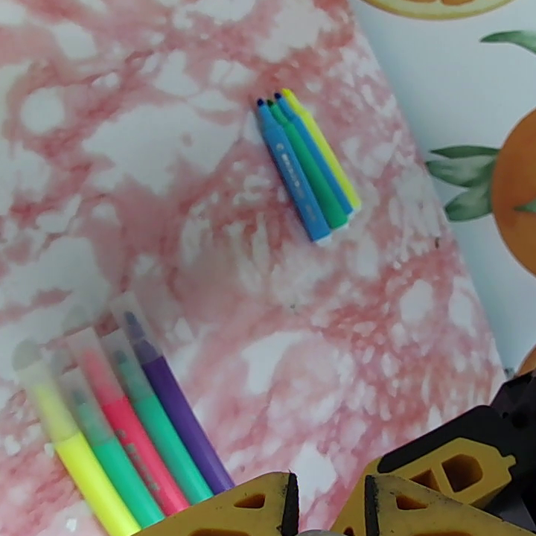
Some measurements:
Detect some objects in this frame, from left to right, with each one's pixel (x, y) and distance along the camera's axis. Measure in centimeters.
- pink marker: [85, 346], 20.7 cm
- green marker: [116, 464], 19.5 cm
- purple marker: [126, 309], 23.3 cm
- green marker: [145, 403], 22.1 cm
- blue marker: [316, 226], 38.2 cm
- green marker: [332, 211], 40.1 cm
- yellow marker: [345, 184], 42.4 cm

